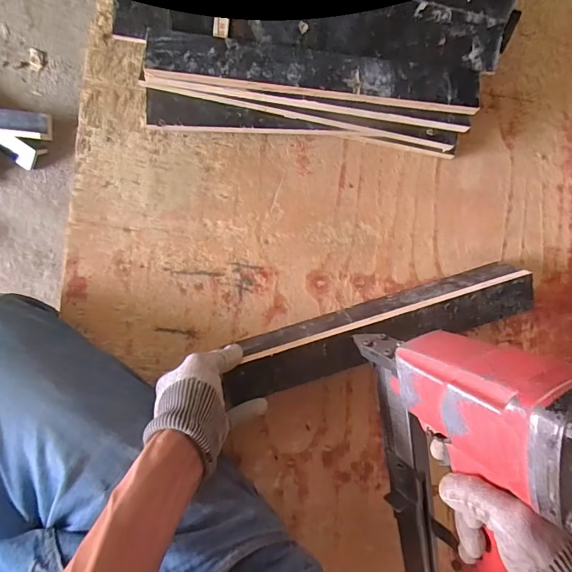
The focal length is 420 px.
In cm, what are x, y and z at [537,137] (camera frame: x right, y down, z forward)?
(34.8, -20.6, 57.4)

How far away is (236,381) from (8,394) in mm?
220

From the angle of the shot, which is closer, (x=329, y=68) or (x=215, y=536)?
(x=215, y=536)

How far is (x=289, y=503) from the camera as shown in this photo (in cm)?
50.4

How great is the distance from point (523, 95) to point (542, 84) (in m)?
0.035

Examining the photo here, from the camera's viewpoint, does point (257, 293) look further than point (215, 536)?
Yes

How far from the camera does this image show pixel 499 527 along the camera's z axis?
273mm

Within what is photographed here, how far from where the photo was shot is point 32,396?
0.401m

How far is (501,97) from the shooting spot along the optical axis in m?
0.569

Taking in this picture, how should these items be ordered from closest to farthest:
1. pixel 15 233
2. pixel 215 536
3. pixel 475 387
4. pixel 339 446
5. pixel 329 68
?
pixel 475 387, pixel 215 536, pixel 329 68, pixel 339 446, pixel 15 233

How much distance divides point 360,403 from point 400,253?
0.651ft

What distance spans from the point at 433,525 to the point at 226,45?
557 mm

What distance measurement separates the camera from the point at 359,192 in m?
0.529

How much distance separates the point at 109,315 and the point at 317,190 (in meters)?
0.295

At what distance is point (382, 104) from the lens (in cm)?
47.8

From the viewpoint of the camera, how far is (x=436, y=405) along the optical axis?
29.8 centimetres

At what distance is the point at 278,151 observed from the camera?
1.708 ft

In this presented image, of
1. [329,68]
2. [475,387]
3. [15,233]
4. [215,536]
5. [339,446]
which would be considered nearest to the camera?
[475,387]

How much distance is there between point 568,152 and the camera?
57.6 centimetres

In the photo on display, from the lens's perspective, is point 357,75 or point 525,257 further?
point 525,257

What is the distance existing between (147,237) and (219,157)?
0.132m

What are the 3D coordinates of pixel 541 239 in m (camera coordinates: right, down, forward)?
(0.345, -0.064, 0.563)

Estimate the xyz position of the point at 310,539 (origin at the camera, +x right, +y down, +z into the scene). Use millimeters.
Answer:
(29, 306, 502)
